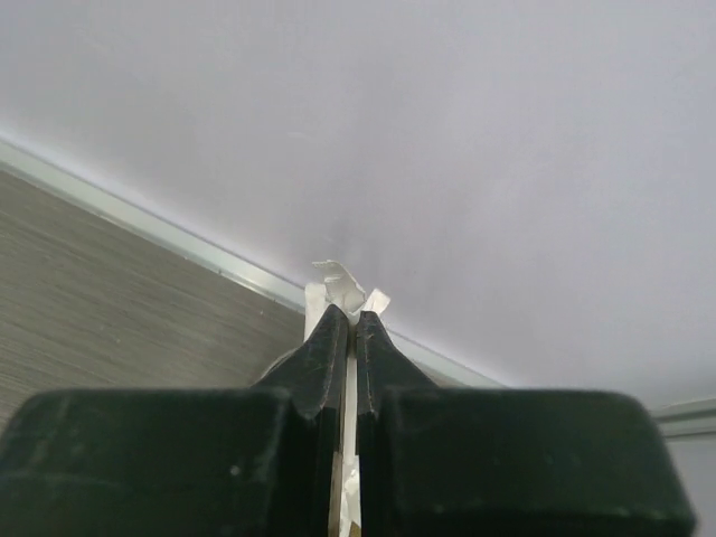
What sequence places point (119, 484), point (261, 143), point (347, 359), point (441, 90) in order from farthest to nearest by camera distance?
1. point (261, 143)
2. point (441, 90)
3. point (347, 359)
4. point (119, 484)

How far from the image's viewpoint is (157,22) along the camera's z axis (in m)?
0.305

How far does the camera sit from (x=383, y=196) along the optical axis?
37.7cm

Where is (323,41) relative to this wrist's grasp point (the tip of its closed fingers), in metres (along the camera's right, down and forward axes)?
(-0.020, -0.163, 0.130)

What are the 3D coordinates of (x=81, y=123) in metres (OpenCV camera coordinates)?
(-0.273, -0.142, 0.425)

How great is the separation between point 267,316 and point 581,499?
1.591 feet

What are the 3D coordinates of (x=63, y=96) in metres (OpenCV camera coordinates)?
(-0.274, -0.158, 0.400)

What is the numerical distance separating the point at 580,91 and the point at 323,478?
271mm

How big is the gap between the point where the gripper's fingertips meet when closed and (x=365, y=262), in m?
0.319

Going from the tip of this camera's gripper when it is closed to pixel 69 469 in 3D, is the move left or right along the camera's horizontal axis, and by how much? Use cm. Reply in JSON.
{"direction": "left", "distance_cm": 1.8}

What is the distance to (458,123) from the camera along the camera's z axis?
0.976ft

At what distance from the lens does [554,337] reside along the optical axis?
471 millimetres

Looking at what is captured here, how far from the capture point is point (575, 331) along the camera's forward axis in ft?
1.478

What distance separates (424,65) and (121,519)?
28.8 centimetres

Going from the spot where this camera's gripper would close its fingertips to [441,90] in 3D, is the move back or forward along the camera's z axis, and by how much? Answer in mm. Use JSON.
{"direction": "forward", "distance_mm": 132}

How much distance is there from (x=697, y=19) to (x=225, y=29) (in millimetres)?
271

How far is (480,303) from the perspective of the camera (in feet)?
1.520

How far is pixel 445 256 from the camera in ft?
1.372

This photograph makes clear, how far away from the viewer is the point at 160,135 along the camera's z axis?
40.3 centimetres

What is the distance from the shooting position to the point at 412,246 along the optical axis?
0.421 m

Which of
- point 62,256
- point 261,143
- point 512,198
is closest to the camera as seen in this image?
point 512,198

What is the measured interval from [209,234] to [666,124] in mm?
446

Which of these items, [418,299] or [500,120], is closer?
[500,120]

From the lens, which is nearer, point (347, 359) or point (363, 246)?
point (347, 359)

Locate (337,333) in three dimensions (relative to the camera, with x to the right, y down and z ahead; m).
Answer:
(-0.006, 0.017, 0.115)

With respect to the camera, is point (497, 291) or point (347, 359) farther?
point (497, 291)

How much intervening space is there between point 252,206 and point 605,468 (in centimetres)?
44.3
